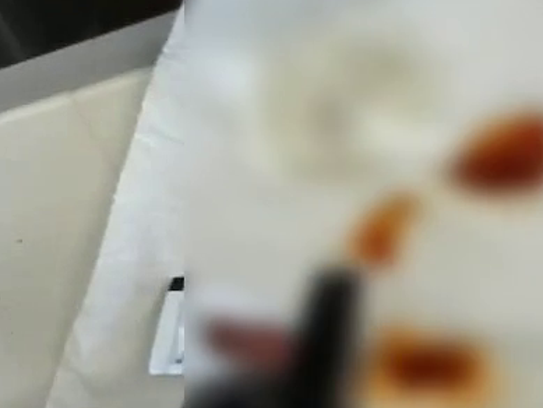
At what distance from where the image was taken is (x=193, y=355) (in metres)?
0.37

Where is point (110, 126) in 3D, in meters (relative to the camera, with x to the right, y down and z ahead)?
(-0.048, -0.024, 0.328)

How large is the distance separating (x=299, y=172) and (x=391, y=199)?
1.24 inches

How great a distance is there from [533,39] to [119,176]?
13.8cm

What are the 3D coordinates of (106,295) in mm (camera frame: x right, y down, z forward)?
(-54, 31, 361)

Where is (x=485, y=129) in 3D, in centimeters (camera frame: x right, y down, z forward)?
(6.7, -2.4, 31.6)

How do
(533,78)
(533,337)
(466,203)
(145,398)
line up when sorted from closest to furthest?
(533,78) < (466,203) < (533,337) < (145,398)

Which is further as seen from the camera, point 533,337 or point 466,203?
point 533,337

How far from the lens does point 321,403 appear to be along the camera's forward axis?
0.12m

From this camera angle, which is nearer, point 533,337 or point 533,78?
point 533,78

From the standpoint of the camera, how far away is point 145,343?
0.37 m

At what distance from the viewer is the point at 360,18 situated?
0.30 metres

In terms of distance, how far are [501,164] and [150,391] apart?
156 millimetres

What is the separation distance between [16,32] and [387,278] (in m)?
0.39

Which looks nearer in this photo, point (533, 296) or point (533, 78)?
point (533, 78)

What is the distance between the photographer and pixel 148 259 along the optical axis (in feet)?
1.16

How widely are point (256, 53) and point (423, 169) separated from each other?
66 mm

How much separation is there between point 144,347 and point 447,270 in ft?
0.36

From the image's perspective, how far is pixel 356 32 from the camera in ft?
0.99

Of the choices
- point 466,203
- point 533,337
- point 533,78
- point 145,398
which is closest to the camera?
point 533,78

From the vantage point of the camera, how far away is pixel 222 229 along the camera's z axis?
34.5 centimetres

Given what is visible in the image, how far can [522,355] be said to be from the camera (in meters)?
0.37

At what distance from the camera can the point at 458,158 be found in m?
0.32
